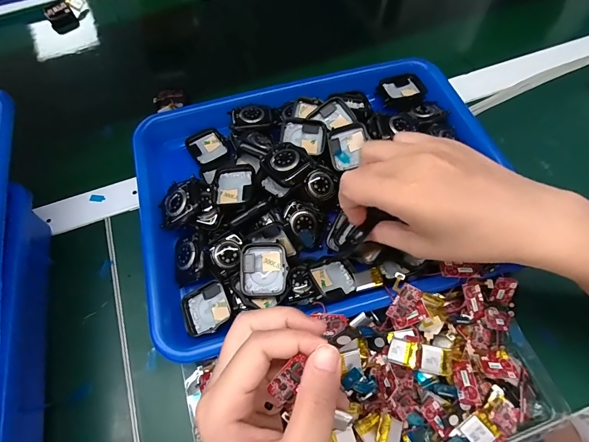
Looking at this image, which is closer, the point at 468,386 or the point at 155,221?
the point at 468,386

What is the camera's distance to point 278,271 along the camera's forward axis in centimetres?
27.2

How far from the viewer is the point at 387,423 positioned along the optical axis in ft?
0.755

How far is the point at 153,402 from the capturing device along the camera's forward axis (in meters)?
0.271

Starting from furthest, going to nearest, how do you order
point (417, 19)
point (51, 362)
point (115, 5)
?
point (417, 19) → point (115, 5) → point (51, 362)

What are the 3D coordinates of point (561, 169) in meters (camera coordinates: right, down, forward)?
(0.262, -0.051, 0.353)

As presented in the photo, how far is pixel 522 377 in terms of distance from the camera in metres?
0.253

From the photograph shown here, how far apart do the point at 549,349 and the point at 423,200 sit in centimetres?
18.5

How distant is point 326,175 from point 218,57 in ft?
2.902

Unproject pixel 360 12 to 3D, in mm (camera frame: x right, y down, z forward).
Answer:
(342, -1099, 1815)

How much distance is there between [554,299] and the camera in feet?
0.933

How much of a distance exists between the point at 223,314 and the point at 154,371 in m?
0.081

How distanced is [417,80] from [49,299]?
1.383ft

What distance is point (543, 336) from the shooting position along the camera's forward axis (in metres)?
0.283

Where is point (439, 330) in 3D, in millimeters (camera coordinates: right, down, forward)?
(108, 83, 264)

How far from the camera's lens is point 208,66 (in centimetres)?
102.7

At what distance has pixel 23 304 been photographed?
0.246m

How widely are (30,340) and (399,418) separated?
27.8cm

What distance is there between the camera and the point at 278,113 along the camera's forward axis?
1.158ft

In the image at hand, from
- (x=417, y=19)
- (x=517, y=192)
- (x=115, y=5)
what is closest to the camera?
(x=517, y=192)

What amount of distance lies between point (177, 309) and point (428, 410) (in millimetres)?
200

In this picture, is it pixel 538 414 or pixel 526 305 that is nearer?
pixel 538 414

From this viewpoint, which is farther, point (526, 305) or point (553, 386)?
point (526, 305)
